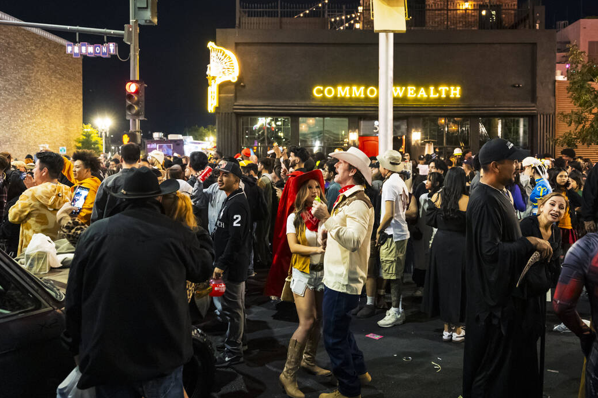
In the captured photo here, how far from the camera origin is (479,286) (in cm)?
365

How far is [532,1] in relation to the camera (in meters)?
21.1

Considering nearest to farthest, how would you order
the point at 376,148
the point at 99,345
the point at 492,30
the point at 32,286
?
the point at 99,345
the point at 32,286
the point at 376,148
the point at 492,30

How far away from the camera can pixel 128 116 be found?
13.3 metres

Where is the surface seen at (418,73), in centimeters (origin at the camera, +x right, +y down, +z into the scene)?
(489, -516, 2087)

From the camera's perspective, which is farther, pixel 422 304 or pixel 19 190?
pixel 19 190

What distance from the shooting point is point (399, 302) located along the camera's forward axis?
7.06 metres

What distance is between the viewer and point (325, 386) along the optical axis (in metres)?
5.10

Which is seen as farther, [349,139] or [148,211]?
[349,139]

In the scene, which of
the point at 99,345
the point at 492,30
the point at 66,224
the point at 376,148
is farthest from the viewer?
the point at 492,30

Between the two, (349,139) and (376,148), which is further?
(349,139)

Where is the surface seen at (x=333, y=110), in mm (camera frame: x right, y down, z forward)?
(1439, -3654, 21028)

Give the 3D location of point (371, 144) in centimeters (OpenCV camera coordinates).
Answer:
(235, -177, 1668)

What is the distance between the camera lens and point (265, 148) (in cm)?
2133

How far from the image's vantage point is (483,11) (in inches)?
846

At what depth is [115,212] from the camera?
121 inches

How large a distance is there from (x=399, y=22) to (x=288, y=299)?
6247 millimetres

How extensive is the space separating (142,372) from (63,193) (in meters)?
3.96

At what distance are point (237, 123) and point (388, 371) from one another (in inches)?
665

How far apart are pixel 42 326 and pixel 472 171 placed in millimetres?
8126

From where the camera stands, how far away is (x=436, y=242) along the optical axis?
20.5 feet

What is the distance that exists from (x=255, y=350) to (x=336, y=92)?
1624cm

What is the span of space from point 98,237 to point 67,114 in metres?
55.3
